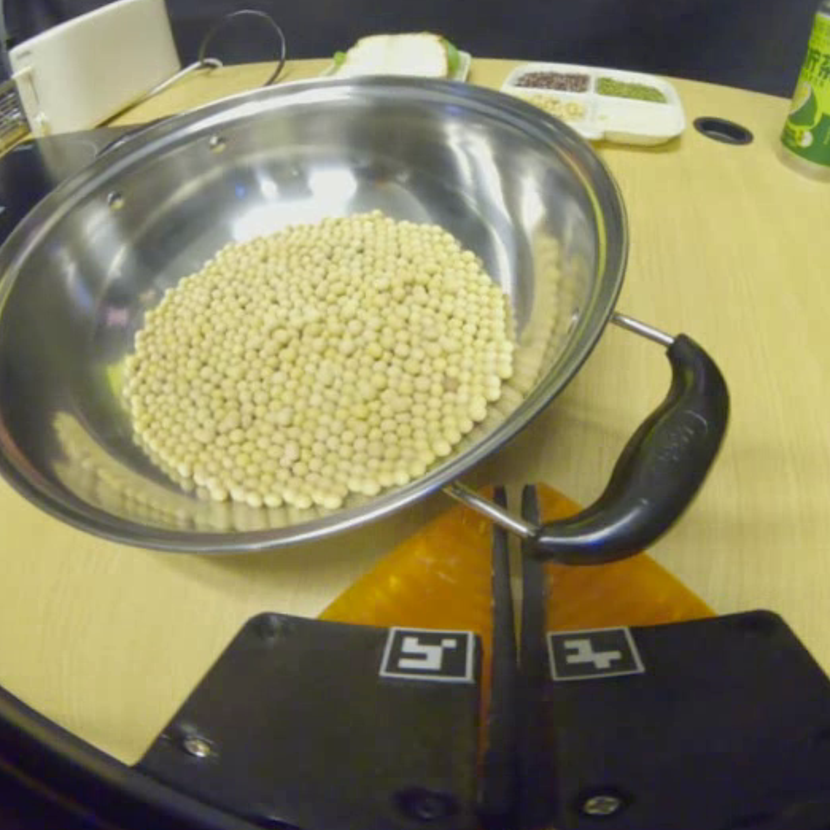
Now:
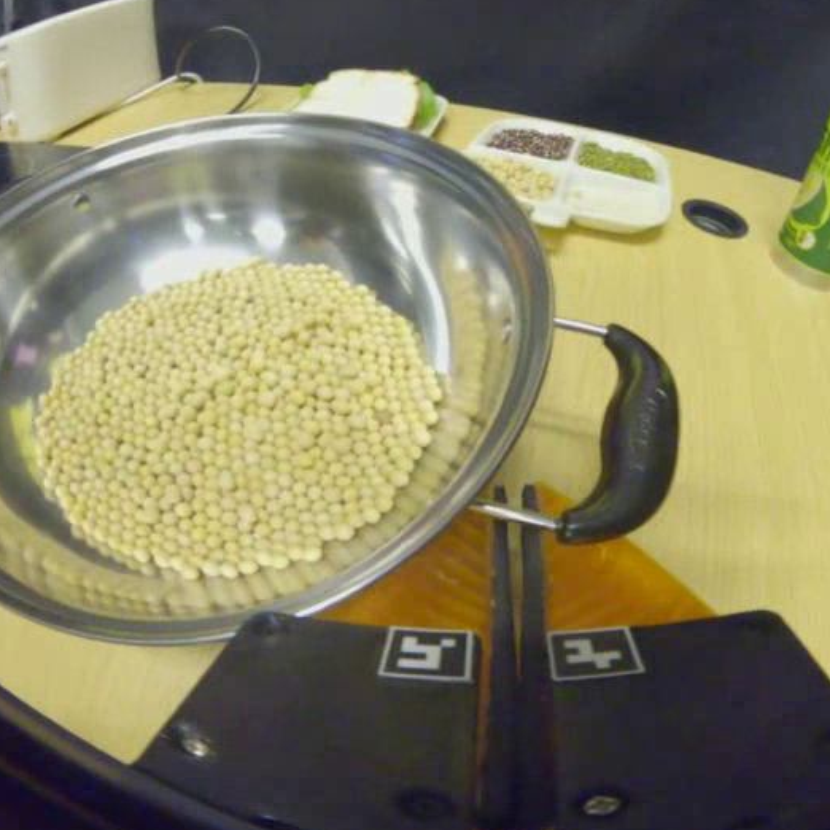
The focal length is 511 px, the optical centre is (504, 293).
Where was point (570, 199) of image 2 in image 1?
[597, 121]
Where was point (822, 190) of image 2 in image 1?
[812, 96]
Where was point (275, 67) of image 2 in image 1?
[297, 43]
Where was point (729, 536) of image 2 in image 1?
[787, 356]
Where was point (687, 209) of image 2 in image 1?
[698, 124]
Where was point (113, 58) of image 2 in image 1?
[138, 50]
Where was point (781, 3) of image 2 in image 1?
out of view
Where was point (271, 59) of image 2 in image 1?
[292, 36]
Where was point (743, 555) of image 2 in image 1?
[802, 370]
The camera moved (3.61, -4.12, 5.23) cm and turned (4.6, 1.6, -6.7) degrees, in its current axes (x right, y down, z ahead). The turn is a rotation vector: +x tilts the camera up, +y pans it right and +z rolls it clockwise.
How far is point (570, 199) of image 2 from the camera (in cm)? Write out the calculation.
Match in image 1: (597, 121)
Lens distortion: too large to triangulate
Depth by eye ≈ 35.4 cm
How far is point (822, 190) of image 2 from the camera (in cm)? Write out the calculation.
Match in image 1: (812, 96)
Lens distortion: too large to triangulate
Depth by eye ≈ 28.2 cm
